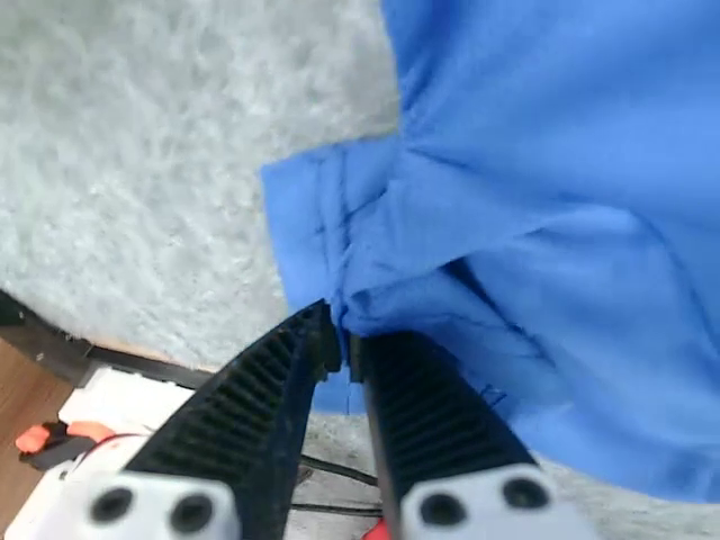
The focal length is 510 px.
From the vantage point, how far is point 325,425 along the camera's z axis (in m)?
0.21

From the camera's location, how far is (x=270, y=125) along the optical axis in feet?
0.36

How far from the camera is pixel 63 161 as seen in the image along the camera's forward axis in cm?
13.4

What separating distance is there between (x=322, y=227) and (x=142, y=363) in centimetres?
13.1

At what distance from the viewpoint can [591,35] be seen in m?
0.08

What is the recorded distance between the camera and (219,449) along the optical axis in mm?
87

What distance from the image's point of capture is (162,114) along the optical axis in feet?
0.38

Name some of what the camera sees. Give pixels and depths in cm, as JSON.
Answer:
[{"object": "blue shirt", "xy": [541, 224], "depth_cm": 9.8}]

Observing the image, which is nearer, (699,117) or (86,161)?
(699,117)

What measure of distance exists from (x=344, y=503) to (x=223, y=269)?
6.54 inches

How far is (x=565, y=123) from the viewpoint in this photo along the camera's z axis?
8.6 centimetres

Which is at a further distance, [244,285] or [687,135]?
[244,285]

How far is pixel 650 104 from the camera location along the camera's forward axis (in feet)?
0.27

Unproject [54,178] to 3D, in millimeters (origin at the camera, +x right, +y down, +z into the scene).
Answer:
(-82, -23, 140)

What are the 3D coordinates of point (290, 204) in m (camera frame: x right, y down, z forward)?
(-0.015, -0.013, 0.118)

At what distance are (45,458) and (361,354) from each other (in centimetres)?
18.8

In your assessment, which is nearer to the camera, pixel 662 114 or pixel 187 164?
pixel 662 114

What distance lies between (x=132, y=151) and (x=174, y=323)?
0.247 feet
